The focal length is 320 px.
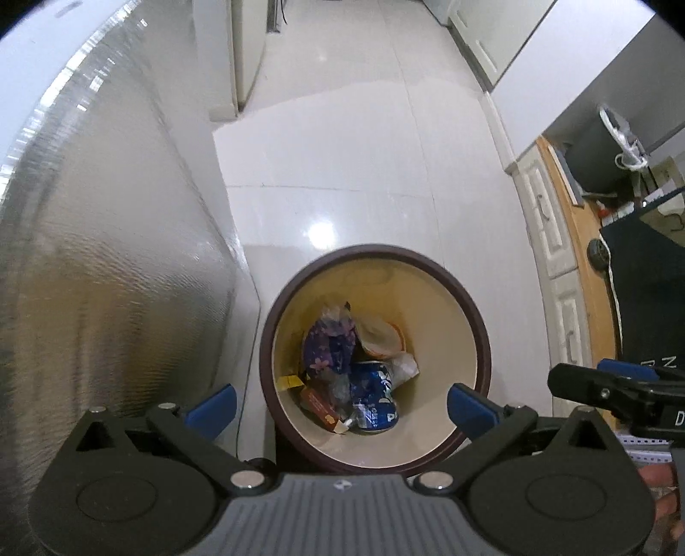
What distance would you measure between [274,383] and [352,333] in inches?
6.95

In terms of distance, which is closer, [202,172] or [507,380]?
[202,172]

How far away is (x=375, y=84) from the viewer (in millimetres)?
1092

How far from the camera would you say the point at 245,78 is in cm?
84.0

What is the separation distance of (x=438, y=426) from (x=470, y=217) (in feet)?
2.810

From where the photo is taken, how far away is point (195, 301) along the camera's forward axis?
0.304m

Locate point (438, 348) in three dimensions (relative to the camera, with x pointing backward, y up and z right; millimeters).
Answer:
(-423, -50, 132)

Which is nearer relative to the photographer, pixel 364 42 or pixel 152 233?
pixel 152 233

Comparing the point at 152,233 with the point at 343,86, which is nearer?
the point at 152,233

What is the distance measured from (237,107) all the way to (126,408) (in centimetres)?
109.9

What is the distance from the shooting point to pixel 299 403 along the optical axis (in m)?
0.463

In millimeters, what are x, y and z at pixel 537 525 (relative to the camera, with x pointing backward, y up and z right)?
(-40, -39, 35)

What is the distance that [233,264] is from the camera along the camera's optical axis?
17.86 inches

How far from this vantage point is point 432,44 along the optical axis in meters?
1.290

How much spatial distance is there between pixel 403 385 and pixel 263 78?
123.9cm

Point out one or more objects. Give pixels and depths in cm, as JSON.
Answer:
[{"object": "purple wrapper", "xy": [327, 348], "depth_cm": 44.2}, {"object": "trash bin", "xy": [479, 337], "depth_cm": 33.6}, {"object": "wood-edged tabletop", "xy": [570, 205], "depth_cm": 79.5}, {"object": "blue can", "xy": [376, 402], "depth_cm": 45.0}]

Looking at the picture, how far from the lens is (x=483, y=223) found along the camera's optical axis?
1006 millimetres

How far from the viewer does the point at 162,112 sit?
0.585 feet
